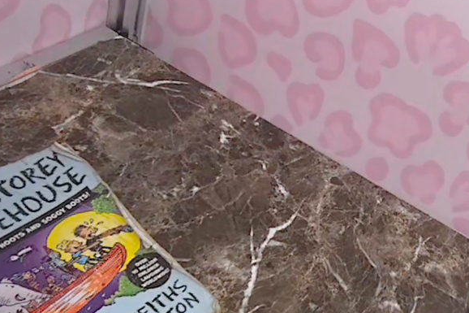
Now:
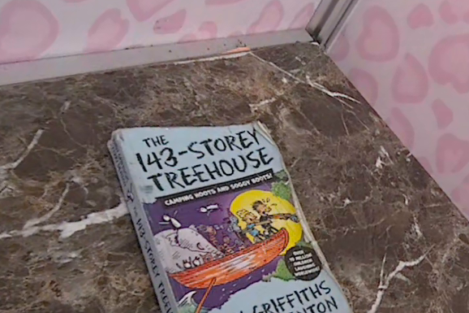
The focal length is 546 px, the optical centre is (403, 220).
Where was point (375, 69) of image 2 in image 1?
[196, 43]
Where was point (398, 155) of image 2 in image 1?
[243, 123]
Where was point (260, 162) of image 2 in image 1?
[71, 184]
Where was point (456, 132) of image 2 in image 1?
[300, 79]
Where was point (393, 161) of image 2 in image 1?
[239, 131]
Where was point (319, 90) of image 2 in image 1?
[135, 85]
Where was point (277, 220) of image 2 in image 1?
[107, 238]
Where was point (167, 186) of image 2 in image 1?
out of view
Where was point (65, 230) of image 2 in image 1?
out of view
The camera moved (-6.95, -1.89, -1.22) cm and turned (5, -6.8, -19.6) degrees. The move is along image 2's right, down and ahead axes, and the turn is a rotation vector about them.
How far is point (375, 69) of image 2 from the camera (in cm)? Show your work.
Same point in image 1: (196, 43)
Lens distortion: small, but non-square pixels can throw off triangulation
Depth by eye ≈ 79.0 cm
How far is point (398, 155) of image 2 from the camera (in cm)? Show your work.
Same point in image 1: (243, 123)
Lens distortion: small, but non-square pixels can throw off triangulation
Depth by eye ≈ 69.6 cm
